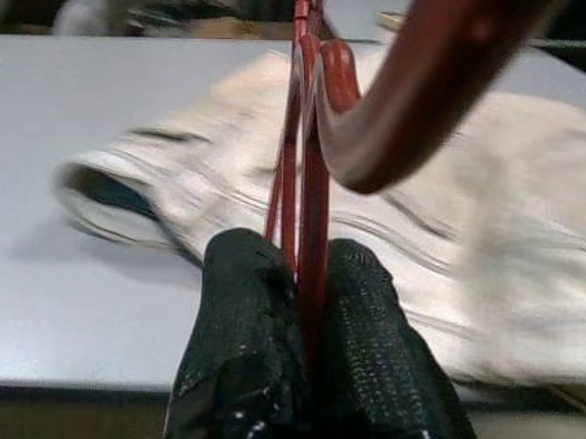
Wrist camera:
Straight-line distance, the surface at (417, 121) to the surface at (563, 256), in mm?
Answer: Roughly 258 mm in a straight line.
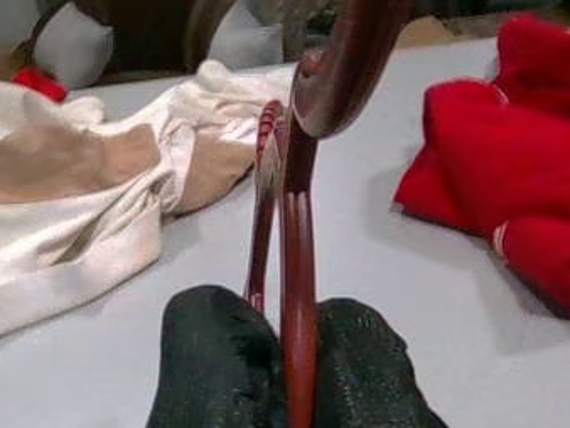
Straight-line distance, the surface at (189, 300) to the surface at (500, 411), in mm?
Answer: Roughly 239 mm in a straight line.
